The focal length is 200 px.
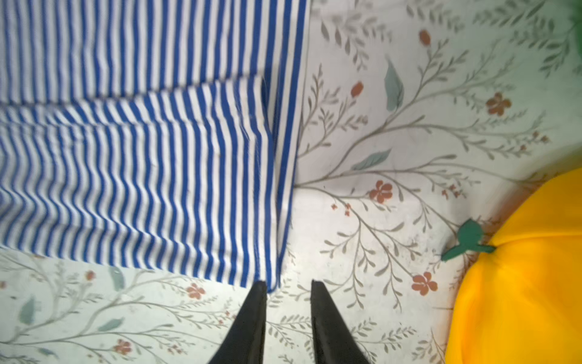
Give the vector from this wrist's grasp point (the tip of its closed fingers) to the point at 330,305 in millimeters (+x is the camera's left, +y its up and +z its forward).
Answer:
(-15, 6, -19)

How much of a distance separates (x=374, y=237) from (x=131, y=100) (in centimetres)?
20.1

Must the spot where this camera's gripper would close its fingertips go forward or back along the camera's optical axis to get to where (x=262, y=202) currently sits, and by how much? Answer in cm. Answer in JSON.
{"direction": "forward", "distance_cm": 5.7}

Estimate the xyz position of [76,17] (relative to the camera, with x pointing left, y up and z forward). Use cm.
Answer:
(14.7, 10.4, 14.0)

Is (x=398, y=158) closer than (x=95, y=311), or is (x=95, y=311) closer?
(x=398, y=158)

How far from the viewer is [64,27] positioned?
0.142 m

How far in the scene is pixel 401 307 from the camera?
0.160m

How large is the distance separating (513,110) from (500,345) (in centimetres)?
14.4

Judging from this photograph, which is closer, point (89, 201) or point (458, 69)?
point (458, 69)

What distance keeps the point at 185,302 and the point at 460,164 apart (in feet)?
0.766

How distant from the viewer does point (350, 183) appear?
0.485 feet

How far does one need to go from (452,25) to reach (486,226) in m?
0.130

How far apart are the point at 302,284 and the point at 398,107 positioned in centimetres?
14.0

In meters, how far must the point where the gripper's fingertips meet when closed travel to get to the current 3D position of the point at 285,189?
0.071

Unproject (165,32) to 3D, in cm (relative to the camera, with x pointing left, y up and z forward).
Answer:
(8.4, 9.3, 13.9)

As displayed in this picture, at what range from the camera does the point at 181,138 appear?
0.149 m

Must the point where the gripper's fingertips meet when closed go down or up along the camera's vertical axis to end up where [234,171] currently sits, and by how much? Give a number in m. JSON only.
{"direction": "up", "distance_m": 0.055}

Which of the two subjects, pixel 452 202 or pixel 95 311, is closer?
pixel 452 202

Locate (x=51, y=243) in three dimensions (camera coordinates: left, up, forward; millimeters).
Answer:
(192, -49, 165)

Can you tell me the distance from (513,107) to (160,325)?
0.308 meters

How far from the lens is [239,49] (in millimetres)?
138

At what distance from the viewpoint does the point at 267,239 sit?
0.514ft

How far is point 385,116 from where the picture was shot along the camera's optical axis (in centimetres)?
14.0

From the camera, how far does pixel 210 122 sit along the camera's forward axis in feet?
0.479

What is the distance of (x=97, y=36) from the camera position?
0.141 m
